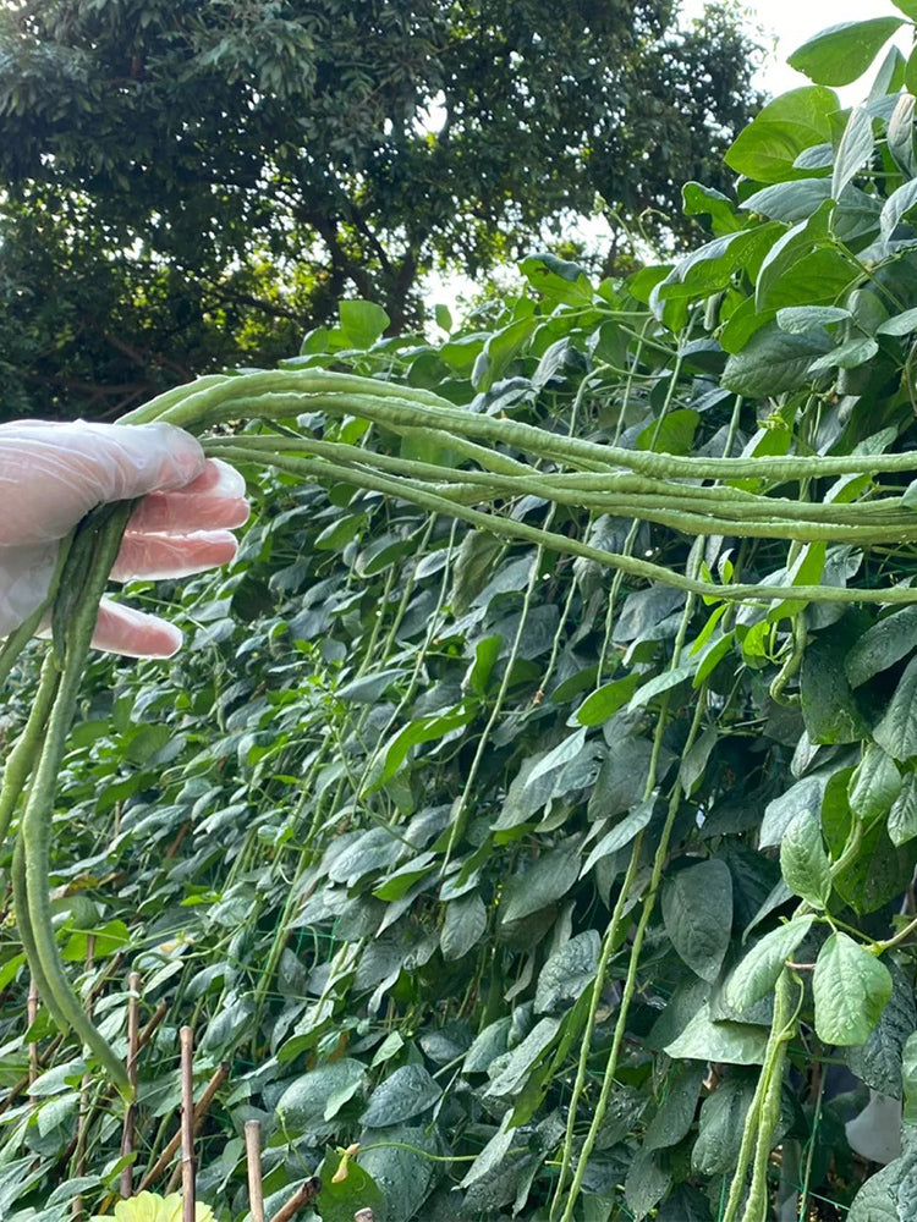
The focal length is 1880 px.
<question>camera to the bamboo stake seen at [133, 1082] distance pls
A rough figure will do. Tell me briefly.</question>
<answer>Approximately 194 centimetres.</answer>
